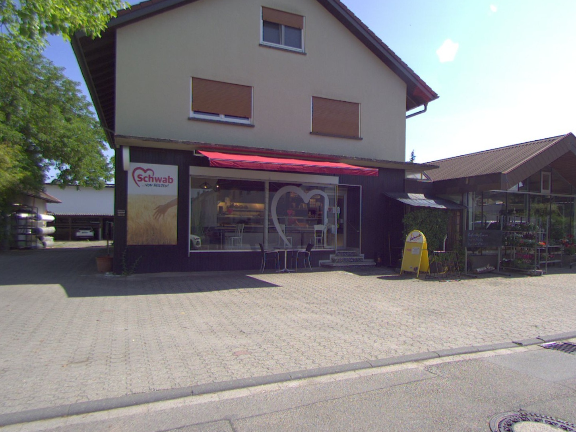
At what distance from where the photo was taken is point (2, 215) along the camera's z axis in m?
17.6

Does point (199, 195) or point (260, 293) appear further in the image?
point (199, 195)

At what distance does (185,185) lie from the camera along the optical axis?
11903 mm

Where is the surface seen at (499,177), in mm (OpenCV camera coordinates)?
(6776, -1176, 12266)

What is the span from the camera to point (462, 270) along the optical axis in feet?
40.2

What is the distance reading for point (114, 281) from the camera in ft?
33.6

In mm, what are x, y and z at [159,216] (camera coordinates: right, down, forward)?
(-3749, 10, 11644)

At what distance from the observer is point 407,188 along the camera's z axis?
48.5 ft

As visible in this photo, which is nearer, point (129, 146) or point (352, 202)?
point (129, 146)

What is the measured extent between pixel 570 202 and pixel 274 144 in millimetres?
12870

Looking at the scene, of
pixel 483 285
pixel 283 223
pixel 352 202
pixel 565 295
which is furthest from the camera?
pixel 283 223

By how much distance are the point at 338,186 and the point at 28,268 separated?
10625mm

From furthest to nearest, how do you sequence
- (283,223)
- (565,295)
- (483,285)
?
(283,223)
(483,285)
(565,295)

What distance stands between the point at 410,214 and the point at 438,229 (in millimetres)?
1310

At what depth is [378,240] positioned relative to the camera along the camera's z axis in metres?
14.4

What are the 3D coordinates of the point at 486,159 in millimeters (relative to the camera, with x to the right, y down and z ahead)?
(7573, -2053, 14628)

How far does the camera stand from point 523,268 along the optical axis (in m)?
13.3

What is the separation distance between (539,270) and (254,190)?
11.7m

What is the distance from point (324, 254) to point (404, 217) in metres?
2.99

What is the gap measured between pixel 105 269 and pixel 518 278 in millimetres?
12165

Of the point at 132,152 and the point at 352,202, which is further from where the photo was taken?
the point at 352,202

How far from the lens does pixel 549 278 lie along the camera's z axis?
11.3 m

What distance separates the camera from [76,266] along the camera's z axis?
42.6 ft
